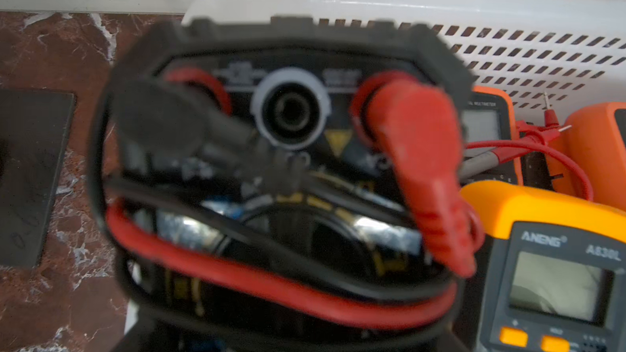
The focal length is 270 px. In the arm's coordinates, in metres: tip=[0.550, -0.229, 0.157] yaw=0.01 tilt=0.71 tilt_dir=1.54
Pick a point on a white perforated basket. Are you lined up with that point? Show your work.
White perforated basket: pixel (581, 50)
Spot straight below the gripper: (282, 242)
Error right in the image ≈ 0.200 m
Error up in the image ≈ 0.124 m
Image right, in the arm's axes = (cos(yaw), sin(yaw)) = (cos(0.01), sin(0.01)) = (1.000, 0.010)
Image up, in the arm's axes = (-sin(yaw), cos(yaw)) = (-0.010, 1.000)
Move = error right · image right + error up · image up = 0.200 · (1.000, 0.010) + 0.124 · (-0.010, 1.000) = (0.199, 0.126) m
Goal = tip + move = (0.550, -0.229) + (0.199, 0.126) = (0.749, -0.103) m
Distance to move = √(0.199² + 0.126²) = 0.236 m
Lined up (within 0.02 m)? 0.236 ≥ 0.02, so no
